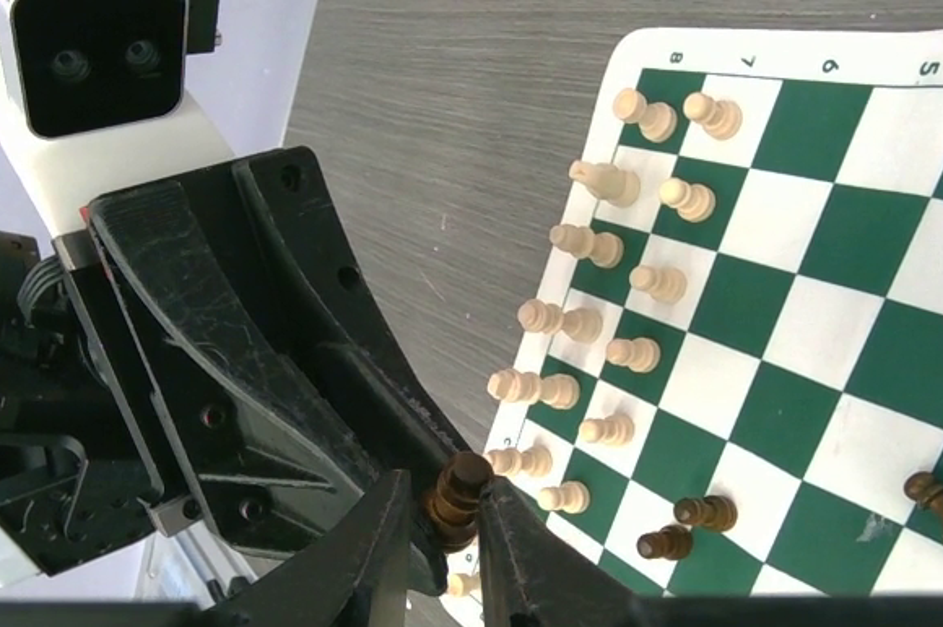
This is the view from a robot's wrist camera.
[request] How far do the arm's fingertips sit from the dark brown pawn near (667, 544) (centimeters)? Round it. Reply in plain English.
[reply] roughly 19 centimeters
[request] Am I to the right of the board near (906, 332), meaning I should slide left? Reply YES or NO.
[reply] NO
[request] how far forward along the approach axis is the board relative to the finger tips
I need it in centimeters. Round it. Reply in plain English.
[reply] 10 centimeters in the pointing direction.
